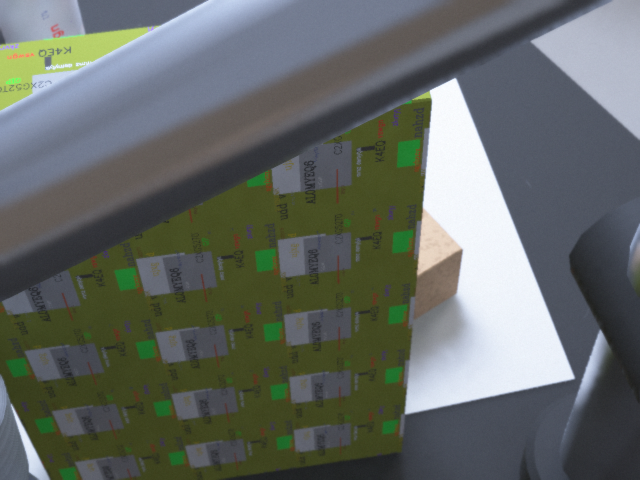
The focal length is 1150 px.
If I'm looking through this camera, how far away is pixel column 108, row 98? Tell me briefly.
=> I'd estimate 29.8 cm.
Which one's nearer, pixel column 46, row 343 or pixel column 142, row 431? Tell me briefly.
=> pixel column 46, row 343
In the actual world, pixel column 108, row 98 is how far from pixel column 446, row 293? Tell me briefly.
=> 42.5 cm
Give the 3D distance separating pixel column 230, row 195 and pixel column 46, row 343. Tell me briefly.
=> 12.3 cm or so.
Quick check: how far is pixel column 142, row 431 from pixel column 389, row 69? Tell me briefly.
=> Straight line: 33.8 cm.
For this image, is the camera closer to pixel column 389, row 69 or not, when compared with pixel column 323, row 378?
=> Yes
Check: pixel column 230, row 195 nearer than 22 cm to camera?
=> No
